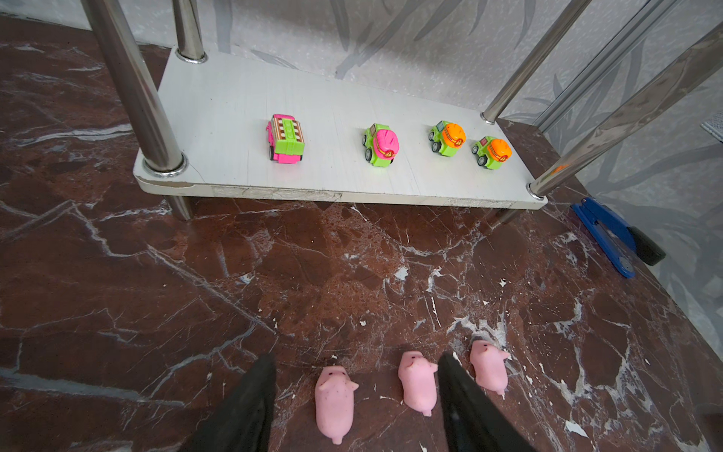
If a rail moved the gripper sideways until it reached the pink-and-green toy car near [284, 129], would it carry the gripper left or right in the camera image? Left
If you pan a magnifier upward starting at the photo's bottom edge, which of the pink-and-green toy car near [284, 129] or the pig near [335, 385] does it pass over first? The pig
